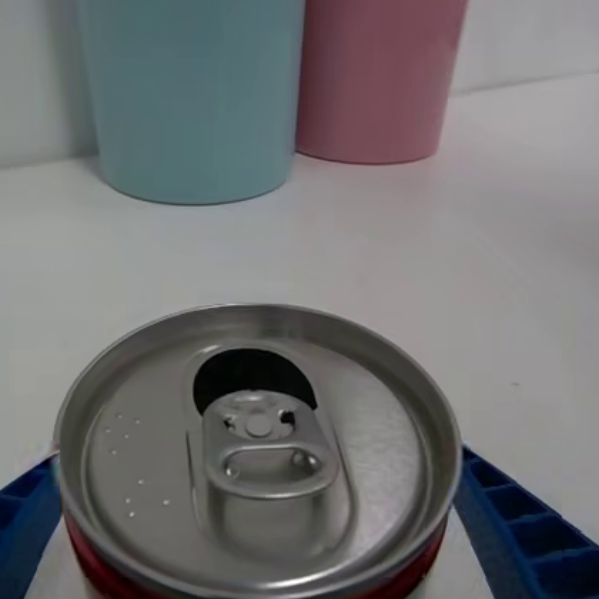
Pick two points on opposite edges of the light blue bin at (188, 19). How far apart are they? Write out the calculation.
Physical span ≈ 14.2 cm
Opposite edges: (82, 25), (301, 25)
Span in the image = 301 - 82 = 219 px
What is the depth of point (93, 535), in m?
0.063
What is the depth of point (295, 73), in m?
0.392
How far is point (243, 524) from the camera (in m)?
0.064
